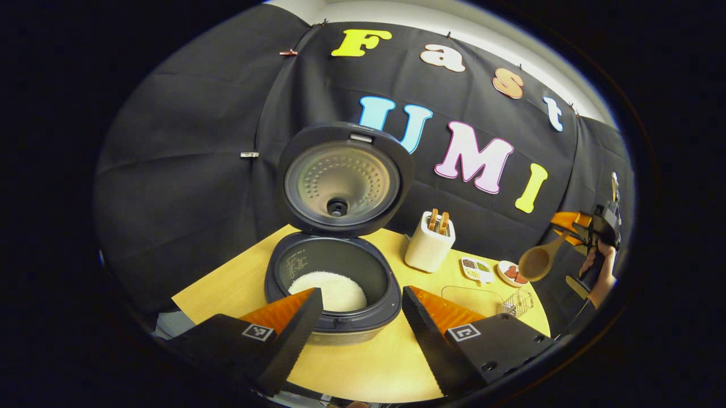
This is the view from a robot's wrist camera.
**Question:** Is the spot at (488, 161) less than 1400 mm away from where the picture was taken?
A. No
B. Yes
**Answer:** B

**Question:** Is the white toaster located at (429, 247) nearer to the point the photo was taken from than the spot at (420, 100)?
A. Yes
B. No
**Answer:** A

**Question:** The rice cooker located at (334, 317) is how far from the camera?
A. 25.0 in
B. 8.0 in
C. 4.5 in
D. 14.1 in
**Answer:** B

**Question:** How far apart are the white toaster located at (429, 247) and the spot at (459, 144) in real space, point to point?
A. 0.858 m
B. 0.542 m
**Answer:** B

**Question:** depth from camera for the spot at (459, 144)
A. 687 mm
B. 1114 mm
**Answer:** A

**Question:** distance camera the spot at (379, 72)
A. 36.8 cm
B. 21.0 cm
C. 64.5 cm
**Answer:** C

